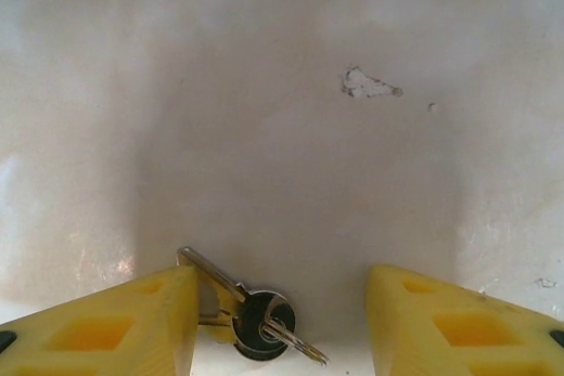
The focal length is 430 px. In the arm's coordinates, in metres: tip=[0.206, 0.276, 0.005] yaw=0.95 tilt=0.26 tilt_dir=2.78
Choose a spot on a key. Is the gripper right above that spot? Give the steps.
Key: pixel (247, 311)
Where the gripper would land: (282, 286)
Gap right in the image ~ -0.007 m
Gap up in the image ~ -0.005 m
Image right, in the arm's axes = (cos(yaw), sin(yaw)) = (cos(0.95), sin(0.95)) = (0.582, 0.813)
Image up, in the arm's axes = (-sin(yaw), cos(yaw)) = (-0.813, 0.582)
Move = gap right * image right + gap up * image up = -0.007 * (0.582, 0.813) + (-0.005) * (-0.813, 0.582) = (0.000, -0.009) m
Target = tip + move = (0.206, 0.276) + (0.000, -0.009) = (0.206, 0.267) m
Length of the move = sqrt(0.000**2 + (-0.009)**2) = 0.009 m
Lined up (within 0.02 m)? 0.009 < 0.02, so yes
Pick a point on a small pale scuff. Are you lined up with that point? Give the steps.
Small pale scuff: pixel (367, 83)
Where the gripper would land: (282, 286)
Gap right in the image ~ 0.017 m
Gap up in the image ~ 0.045 m
Image right, in the arm's axes = (cos(yaw), sin(yaw)) = (cos(0.95), sin(0.95)) = (0.582, 0.813)
Image up, in the arm's axes = (-sin(yaw), cos(yaw)) = (-0.813, 0.582)
Move = gap right * image right + gap up * image up = 0.017 * (0.582, 0.813) + 0.045 * (-0.813, 0.582) = (-0.027, 0.040) m
Target = tip + move = (0.206, 0.276) + (-0.027, 0.040) = (0.179, 0.316) m
Length of the move = sqrt((-0.027)**2 + 0.040**2) = 0.048 m
Lined up (within 0.02 m)? 0.048 >= 0.02, so no
